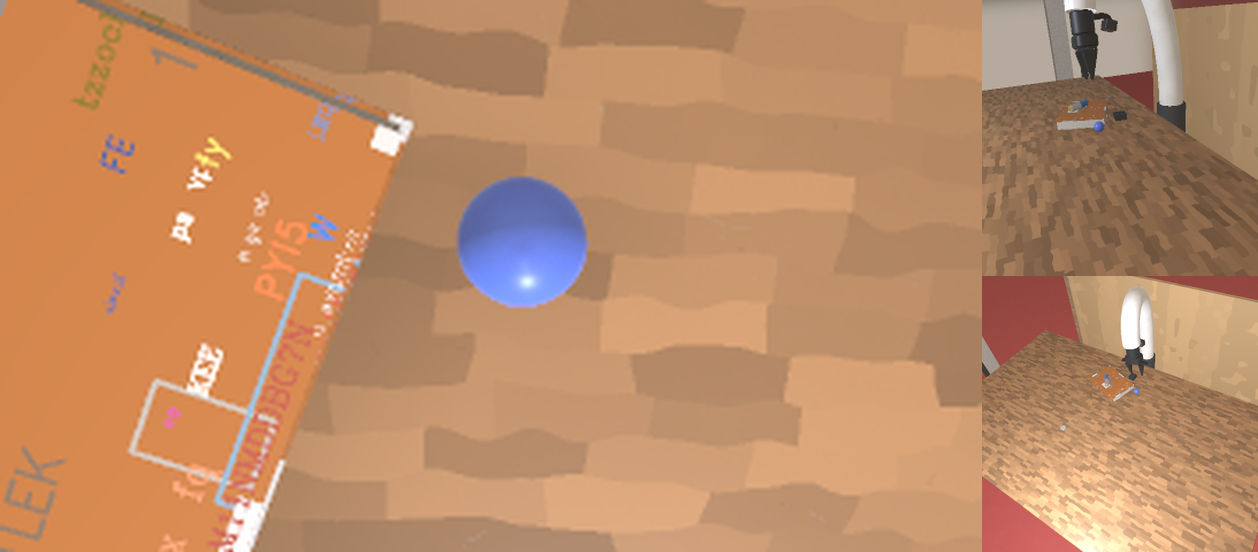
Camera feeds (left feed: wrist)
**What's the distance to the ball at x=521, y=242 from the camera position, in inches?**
8.8 in

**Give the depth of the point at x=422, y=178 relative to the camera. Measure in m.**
0.250 m

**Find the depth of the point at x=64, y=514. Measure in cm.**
24.4 cm

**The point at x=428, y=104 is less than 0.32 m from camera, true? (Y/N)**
Y

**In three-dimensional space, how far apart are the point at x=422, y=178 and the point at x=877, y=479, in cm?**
13.7 cm

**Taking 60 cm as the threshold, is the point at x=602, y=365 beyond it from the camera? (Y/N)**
N

